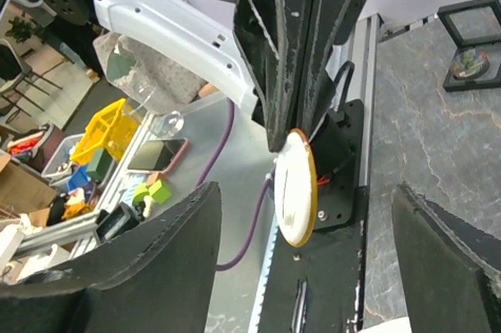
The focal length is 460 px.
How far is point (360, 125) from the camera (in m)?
0.585
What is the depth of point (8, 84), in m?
4.280
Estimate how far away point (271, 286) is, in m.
0.495
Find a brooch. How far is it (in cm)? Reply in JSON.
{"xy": [296, 189], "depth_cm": 16.4}
